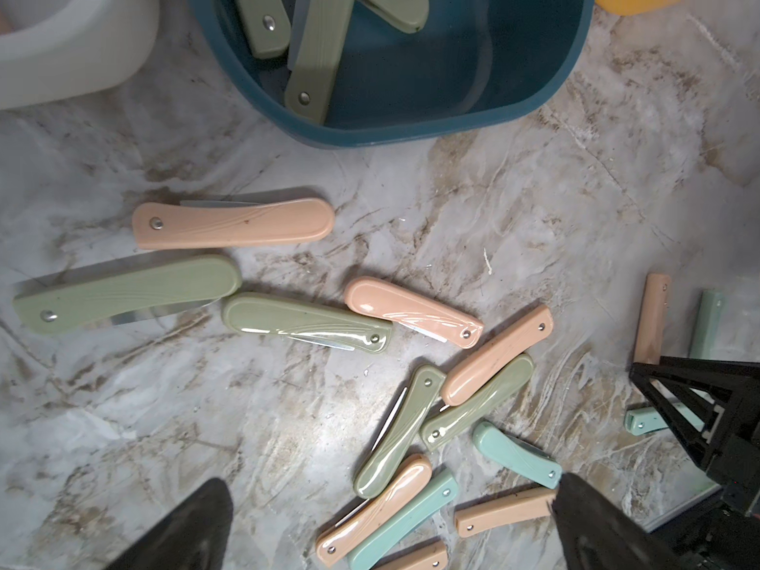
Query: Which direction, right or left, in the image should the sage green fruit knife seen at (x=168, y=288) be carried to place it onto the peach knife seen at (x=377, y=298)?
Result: right
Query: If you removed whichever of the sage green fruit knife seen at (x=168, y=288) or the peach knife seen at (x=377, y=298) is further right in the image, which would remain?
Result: the sage green fruit knife
